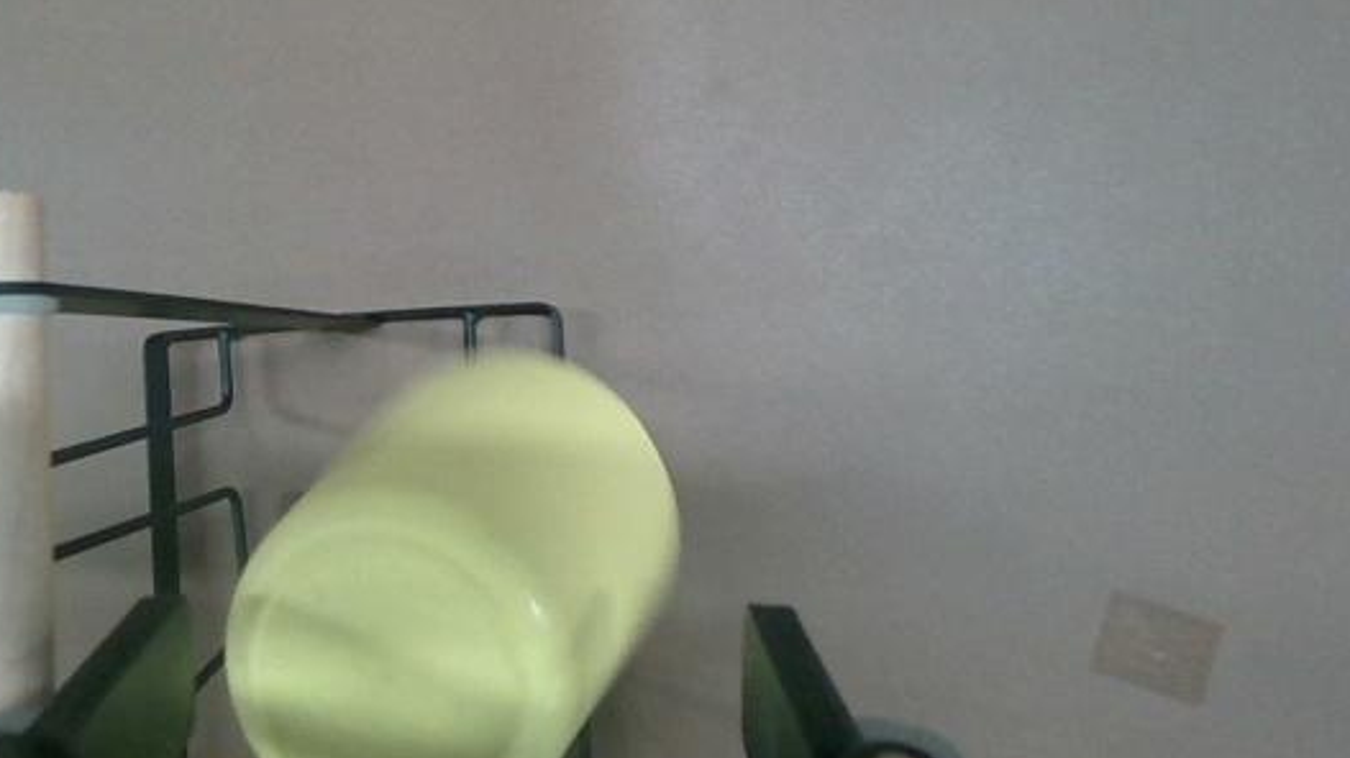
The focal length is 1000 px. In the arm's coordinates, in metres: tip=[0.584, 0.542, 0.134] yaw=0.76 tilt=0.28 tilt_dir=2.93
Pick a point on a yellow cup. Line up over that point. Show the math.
Yellow cup: at (441, 610)
Where the gripper would land: (476, 631)
Offset right in the image ≈ 0.005 m (measured parallel to the ground, though from here the point appears left of the landing spot)
Offset up in the image ≈ 0.012 m
Image right, in the arm's axes = (cos(yaw), sin(yaw)) = (cos(0.76), sin(0.76)) = (0.725, 0.689)
Image up, in the arm's axes = (-sin(yaw), cos(yaw)) = (-0.689, 0.725)
Move = offset right × image right + offset up × image up = 0.005 × (0.725, 0.689) + 0.012 × (-0.689, 0.725) = (-0.005, 0.012) m
New position = tip + move = (0.584, 0.542) + (-0.005, 0.012) = (0.579, 0.554) m
Distance to move = √((-0.005)² + 0.012²) = 0.013 m
Lined up before moving (within 0.02 m)? 0.013 < 0.02, so yes
